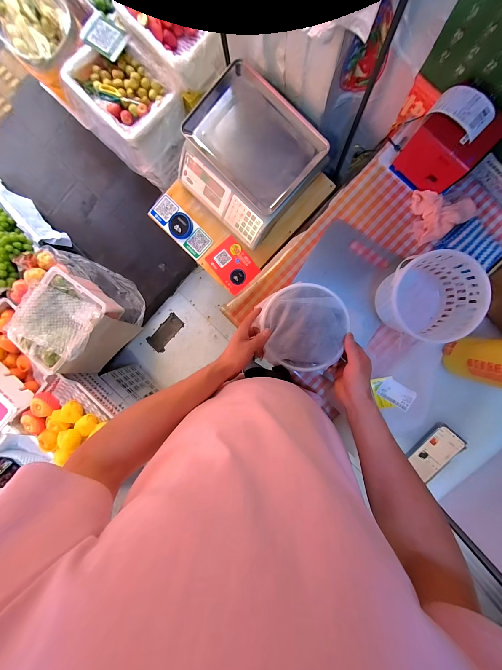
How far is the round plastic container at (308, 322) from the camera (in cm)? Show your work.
Edge pixels: (255, 325), (350, 325)
True size ≈ 18.7 cm
Size in pixels = 350 − 255 = 95 px
Focal length ≈ 240 px
Distance from the camera = focal length × true size / size in pixels = 240 × 18.7 / 95 = 47.2 cm
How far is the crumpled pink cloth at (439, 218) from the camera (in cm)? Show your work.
Edge pixels: (410, 209), (477, 209)
True size ≈ 15.0 cm
Size in pixels = 477 − 410 = 67 px
Distance from the camera = focal length × true size / size in pixels = 240 × 15.0 / 67 = 53.7 cm
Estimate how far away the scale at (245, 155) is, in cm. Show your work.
Edge pixels: (289, 102), (202, 203)
True size ≈ 37.5 cm
Size in pixels = √((289 − 202)² + (203 − 102)²) = 133 px
Distance from the camera = focal length × true size / size in pixels = 240 × 37.5 / 133 = 67.7 cm
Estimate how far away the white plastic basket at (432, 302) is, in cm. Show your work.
Edge pixels: (374, 298), (491, 298)
True size ≈ 25.1 cm
Size in pixels = 491 − 374 = 117 px
Distance from the camera = focal length × true size / size in pixels = 240 × 25.1 / 117 = 51.5 cm
